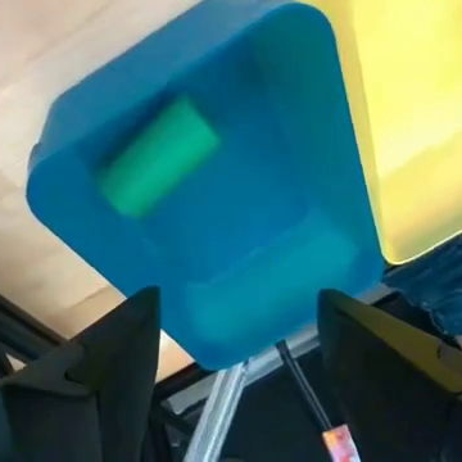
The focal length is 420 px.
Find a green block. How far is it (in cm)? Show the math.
Location: (155, 157)
Opposite edges: (109, 203), (203, 117)
Size in pixels = √((203 - 109)² + (203 - 117)²) = 127 px
Real size ≈ 6.0 cm
Distance = focal length × real size / size in pixels = 420 × 6.0 / 127 = 19.8 cm
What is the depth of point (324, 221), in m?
0.277
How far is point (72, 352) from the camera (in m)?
0.068
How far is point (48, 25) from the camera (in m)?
0.176
